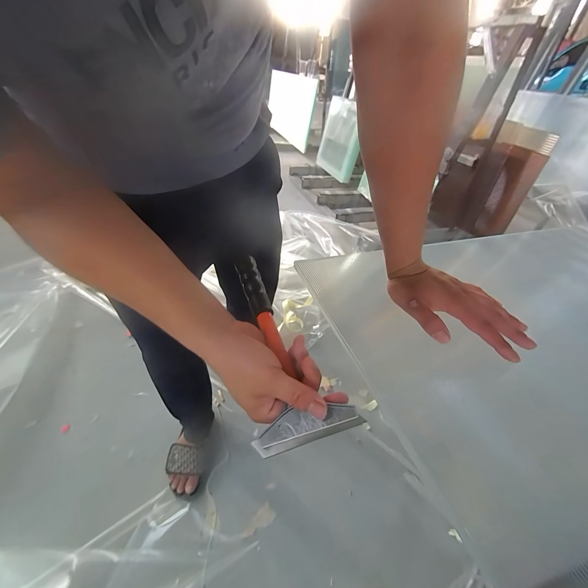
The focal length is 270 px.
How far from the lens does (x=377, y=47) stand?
0.228 m

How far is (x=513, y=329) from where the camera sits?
0.338m

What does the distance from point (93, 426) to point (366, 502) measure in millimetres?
879

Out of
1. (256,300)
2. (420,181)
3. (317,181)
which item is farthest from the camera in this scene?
(317,181)

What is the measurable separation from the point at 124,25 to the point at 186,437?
888 mm

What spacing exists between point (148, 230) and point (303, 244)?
1.456m

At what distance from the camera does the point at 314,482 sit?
0.829 meters

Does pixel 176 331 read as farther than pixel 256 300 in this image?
No

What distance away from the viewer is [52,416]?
878 millimetres

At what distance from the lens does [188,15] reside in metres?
0.162

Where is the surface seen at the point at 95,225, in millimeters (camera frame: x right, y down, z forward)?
(-197, -68, 272)

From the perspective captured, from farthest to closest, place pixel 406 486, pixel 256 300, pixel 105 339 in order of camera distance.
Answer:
pixel 105 339
pixel 406 486
pixel 256 300

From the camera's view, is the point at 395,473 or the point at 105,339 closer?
the point at 395,473

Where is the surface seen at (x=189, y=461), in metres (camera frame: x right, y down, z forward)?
(-0.295, 0.475, 0.776)

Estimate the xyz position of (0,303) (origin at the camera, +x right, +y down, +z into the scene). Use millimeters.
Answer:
(-1172, 38, 1094)

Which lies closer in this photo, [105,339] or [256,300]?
[256,300]

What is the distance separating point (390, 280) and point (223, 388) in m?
0.826

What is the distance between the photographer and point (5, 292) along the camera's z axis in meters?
1.131

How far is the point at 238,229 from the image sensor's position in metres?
0.601

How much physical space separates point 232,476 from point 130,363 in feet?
1.890

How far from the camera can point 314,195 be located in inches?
95.93

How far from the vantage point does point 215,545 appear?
69.5 centimetres

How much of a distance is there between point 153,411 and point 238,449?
0.349 metres
